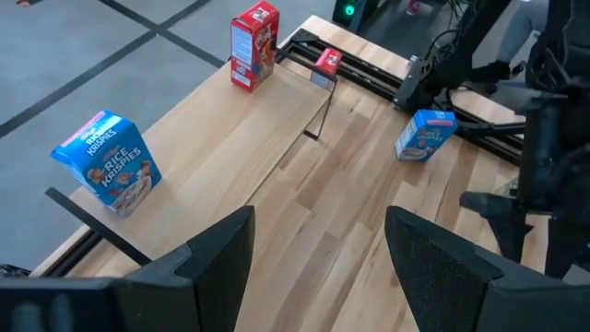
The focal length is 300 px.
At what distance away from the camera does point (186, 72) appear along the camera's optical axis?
192.3 centimetres

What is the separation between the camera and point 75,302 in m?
0.04

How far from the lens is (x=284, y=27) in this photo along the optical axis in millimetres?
2317

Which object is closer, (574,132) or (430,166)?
(574,132)

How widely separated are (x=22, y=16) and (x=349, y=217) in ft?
8.67

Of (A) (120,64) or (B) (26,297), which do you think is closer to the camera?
(B) (26,297)

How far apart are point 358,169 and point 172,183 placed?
0.39 m

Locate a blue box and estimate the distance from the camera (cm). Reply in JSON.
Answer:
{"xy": [424, 134], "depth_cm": 60.3}

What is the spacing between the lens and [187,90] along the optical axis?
1845 millimetres

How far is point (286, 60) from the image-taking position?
0.80m

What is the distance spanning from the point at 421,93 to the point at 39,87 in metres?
2.08

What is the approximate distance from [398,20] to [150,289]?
258.6 centimetres

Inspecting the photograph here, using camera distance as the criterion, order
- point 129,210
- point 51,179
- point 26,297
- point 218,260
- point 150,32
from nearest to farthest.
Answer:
point 26,297 → point 218,260 → point 129,210 → point 51,179 → point 150,32

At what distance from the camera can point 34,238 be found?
1303 mm

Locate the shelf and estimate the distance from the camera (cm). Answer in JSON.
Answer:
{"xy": [230, 138], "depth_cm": 47.3}

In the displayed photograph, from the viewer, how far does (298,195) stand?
1.979 feet

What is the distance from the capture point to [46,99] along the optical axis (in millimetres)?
1681

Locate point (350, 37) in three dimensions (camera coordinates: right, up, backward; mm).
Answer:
(160, 389, -884)

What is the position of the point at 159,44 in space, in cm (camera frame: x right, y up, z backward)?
(-94.2, 84.5, -202.3)
